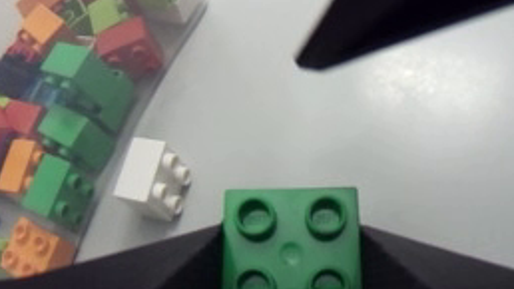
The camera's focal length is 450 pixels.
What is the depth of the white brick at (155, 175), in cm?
21.9
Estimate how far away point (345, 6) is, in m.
0.099
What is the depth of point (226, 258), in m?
0.098
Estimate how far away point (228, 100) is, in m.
0.255
